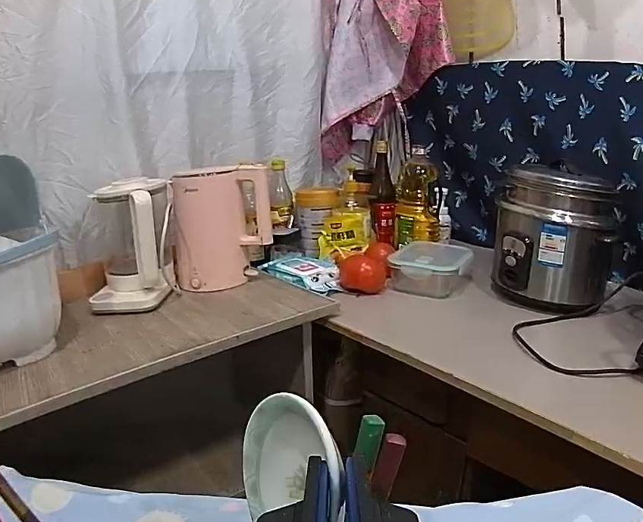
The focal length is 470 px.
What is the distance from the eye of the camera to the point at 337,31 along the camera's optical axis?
46.03 inches

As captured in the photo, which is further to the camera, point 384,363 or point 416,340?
point 384,363

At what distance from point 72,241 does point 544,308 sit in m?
0.941

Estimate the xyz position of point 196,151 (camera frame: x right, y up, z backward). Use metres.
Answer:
(-0.280, 0.256, -1.030)

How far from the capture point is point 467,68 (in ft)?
3.794

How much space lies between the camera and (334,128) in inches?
49.36

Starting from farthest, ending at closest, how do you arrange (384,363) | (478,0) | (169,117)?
(478,0)
(169,117)
(384,363)

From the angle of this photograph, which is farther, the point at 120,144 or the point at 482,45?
the point at 482,45

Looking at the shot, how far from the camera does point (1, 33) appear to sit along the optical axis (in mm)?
658

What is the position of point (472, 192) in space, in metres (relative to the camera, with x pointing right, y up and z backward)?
(0.419, 0.205, -1.274)

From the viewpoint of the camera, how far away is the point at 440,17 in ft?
3.865

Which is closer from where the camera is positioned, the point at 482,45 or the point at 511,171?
the point at 511,171

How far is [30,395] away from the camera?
0.525 metres

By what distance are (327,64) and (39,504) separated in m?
1.158

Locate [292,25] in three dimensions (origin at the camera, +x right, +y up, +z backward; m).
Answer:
(-0.077, 0.608, -1.094)

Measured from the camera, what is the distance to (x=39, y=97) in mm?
746

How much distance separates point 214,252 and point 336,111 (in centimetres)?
55.4

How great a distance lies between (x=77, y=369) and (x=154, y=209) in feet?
1.004

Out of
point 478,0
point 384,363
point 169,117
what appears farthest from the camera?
point 478,0

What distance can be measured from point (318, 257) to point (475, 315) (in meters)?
0.384

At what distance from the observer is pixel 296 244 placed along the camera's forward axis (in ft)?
3.587

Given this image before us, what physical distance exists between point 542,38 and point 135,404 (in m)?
1.389

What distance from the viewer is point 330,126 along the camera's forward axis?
1.199 metres
